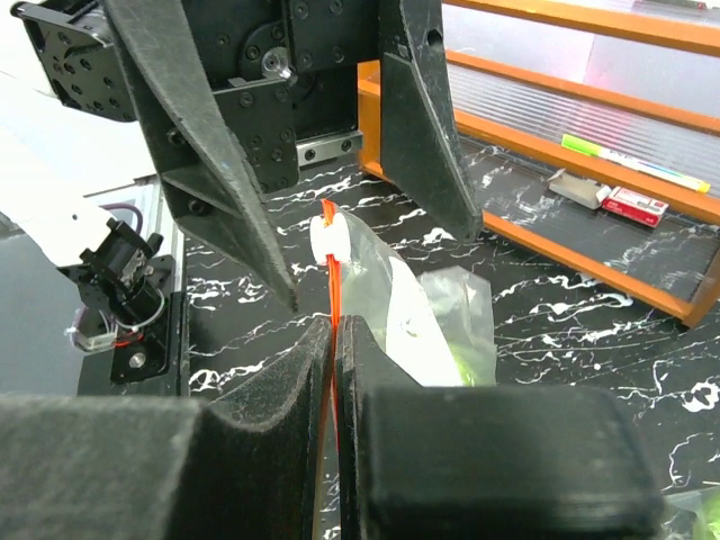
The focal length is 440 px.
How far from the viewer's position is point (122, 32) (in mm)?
129

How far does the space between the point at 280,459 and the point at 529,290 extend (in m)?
0.529

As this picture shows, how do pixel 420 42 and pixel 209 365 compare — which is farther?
pixel 209 365

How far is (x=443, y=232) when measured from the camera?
2.039ft

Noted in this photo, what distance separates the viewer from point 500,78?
57.4cm

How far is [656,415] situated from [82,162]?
88.2 centimetres

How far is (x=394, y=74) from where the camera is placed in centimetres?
18.4

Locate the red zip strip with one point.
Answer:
(333, 281)

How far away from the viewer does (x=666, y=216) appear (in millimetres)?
588

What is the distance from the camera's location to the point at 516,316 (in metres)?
0.523

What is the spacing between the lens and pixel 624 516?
0.029 meters

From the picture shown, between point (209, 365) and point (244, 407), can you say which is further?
point (209, 365)

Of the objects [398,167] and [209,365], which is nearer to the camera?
[398,167]

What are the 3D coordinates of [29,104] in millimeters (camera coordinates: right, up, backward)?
(-493, 253, -651)

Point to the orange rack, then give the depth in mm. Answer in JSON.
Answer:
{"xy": [585, 91], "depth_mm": 522}

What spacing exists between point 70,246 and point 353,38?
400 mm

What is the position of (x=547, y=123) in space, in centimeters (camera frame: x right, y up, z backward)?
(21.3, 17.2, -50.2)

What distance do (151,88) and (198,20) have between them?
40mm

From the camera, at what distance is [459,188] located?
17.1 cm
